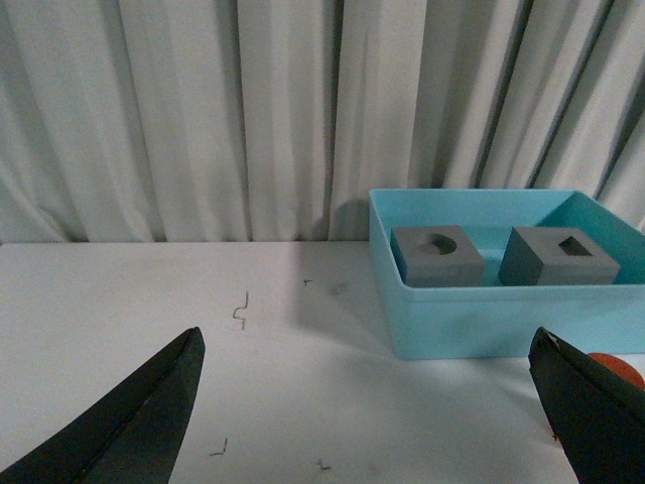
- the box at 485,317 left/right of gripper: right
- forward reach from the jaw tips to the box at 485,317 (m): 0.234
